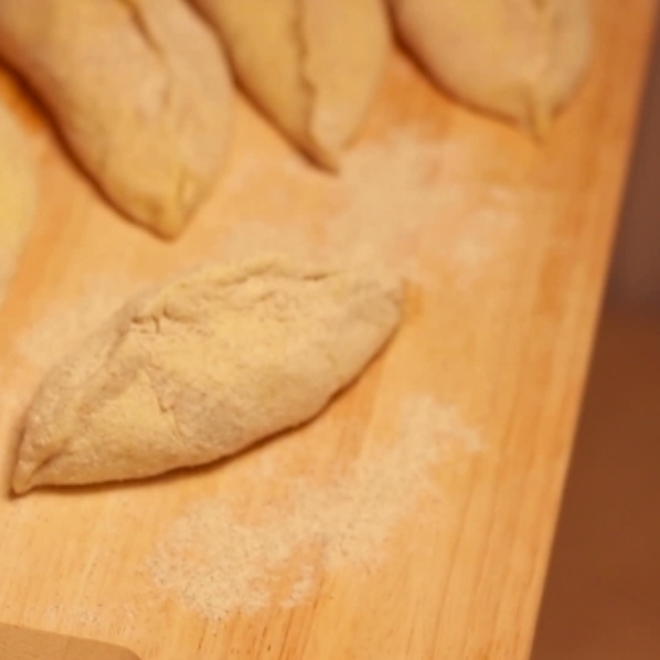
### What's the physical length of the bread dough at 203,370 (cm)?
12.0

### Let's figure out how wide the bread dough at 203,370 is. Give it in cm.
5.2

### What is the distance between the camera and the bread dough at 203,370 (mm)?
555

